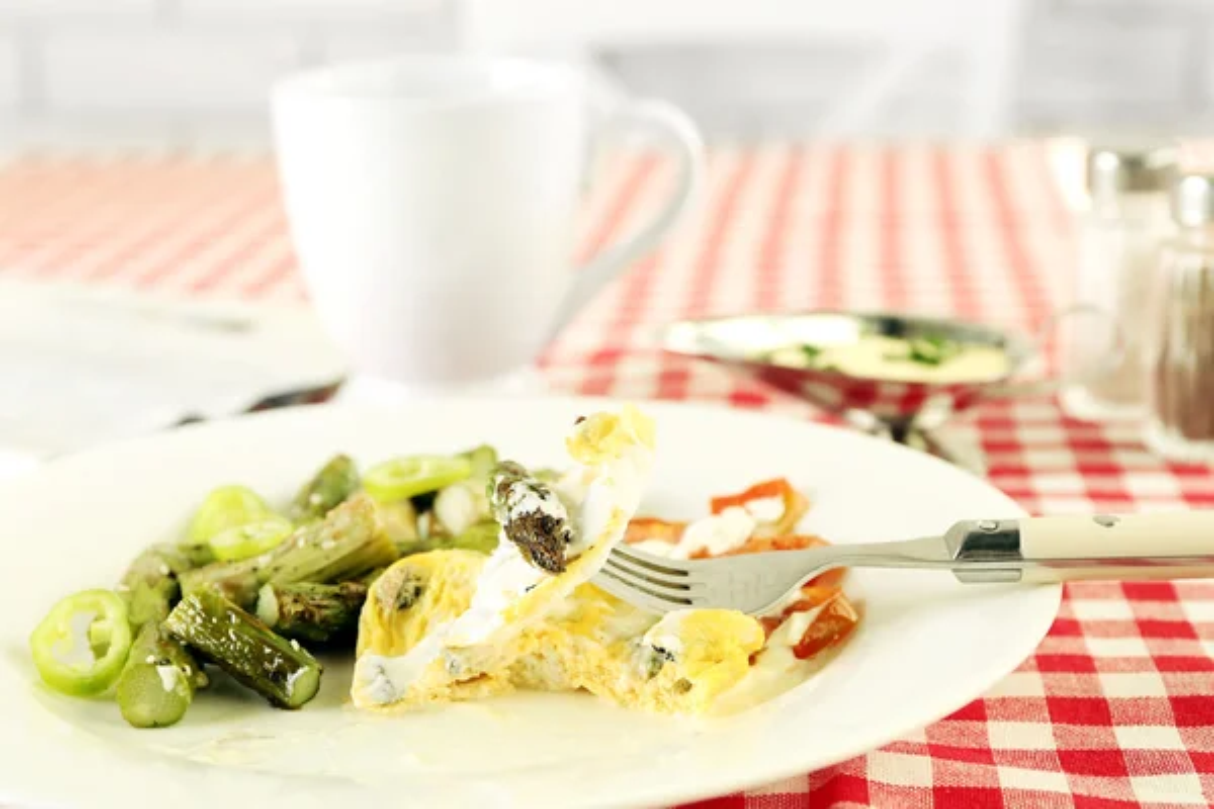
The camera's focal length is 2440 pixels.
Estimate how far from the lens the spot at pixel <891, 561> is.
55.0 cm.
Estimate how far from the lens the fried egg is.
54.6 cm.
Estimate how far from the lens the white ceramic mug is.
72.0 cm.
Estimate how far from the lens the spot at pixel <478, 358> is.
75.5 cm.
Estimate how far from the lens the roasted asparagus spear at pixel <304, 557> is.
57.7 cm.
